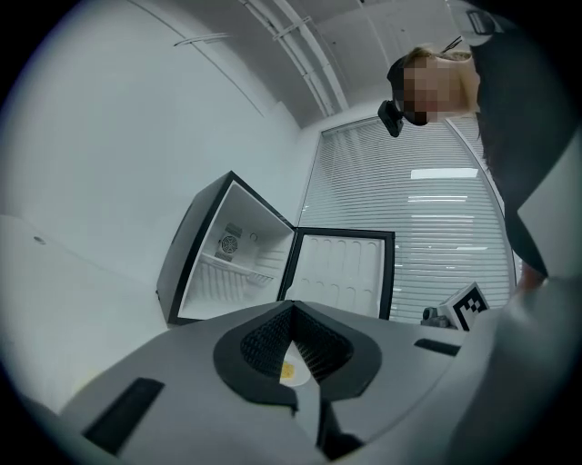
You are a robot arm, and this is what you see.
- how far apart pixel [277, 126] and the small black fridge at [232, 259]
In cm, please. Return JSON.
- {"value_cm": 123.2}
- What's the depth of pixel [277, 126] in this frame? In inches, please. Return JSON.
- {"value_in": 43.2}
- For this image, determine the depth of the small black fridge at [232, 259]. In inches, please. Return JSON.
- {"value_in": 24.3}
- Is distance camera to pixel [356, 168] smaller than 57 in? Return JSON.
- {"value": true}
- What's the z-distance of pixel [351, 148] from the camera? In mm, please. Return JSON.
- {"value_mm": 892}
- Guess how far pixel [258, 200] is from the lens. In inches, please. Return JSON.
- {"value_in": 19.1}
